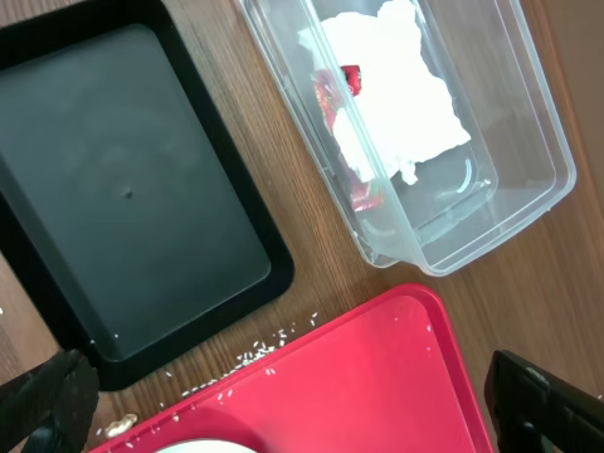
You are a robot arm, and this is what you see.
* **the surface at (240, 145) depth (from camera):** 37.5cm
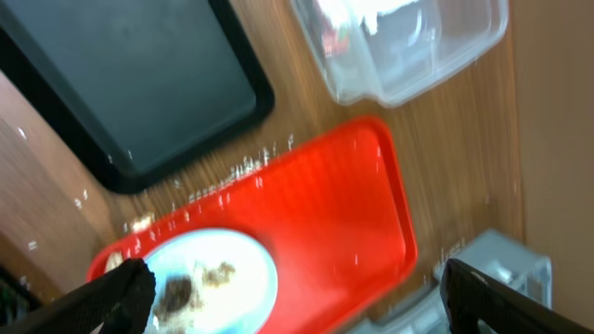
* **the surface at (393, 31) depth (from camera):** 38.7cm
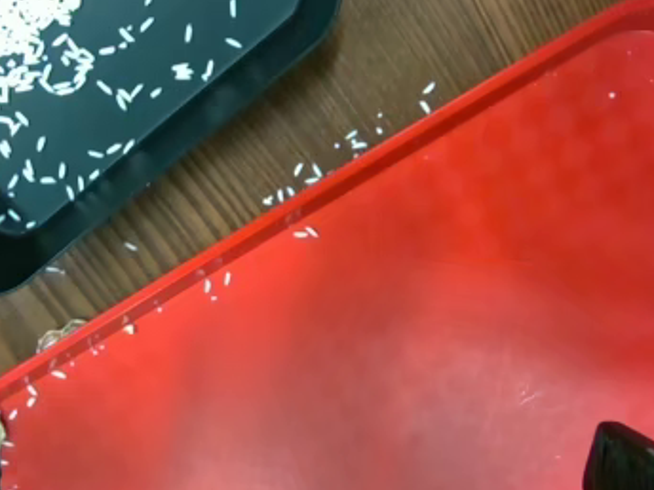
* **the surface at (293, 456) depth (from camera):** 31.7cm
